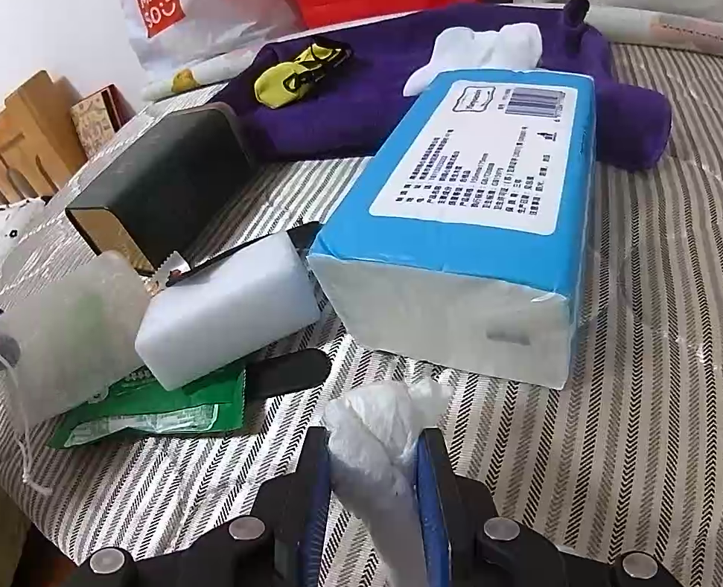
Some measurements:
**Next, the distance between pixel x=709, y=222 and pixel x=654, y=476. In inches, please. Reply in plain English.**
Pixel x=709, y=222 and pixel x=654, y=476 are 5.7 inches apart.

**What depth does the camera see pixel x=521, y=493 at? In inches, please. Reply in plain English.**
The camera's distance to pixel x=521, y=493 comes out to 5.5 inches.

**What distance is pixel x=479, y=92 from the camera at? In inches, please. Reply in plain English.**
From the lens, pixel x=479, y=92 is about 8.0 inches away.

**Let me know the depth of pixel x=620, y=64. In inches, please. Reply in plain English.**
Pixel x=620, y=64 lies at roughly 12.7 inches from the camera.

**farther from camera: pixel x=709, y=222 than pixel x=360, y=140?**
no

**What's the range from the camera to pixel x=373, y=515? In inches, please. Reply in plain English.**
The z-distance from the camera to pixel x=373, y=515 is 4.2 inches.

